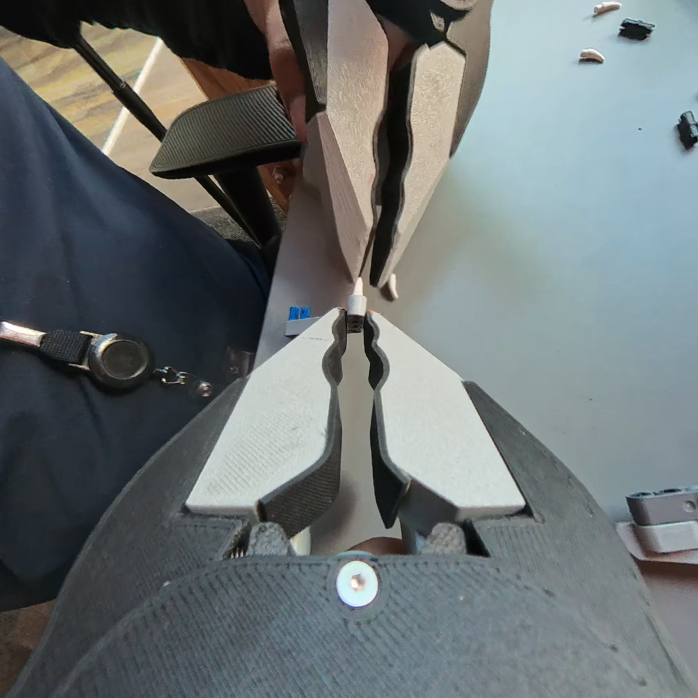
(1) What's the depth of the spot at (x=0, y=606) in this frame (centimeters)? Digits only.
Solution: 22.5
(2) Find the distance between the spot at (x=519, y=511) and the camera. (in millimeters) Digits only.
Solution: 64
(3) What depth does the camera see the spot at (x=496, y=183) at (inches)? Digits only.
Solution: 7.1
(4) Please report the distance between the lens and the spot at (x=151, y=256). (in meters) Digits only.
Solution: 0.235
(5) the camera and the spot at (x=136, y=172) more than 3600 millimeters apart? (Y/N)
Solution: N
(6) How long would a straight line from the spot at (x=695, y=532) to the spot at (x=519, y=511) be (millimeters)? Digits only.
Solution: 80
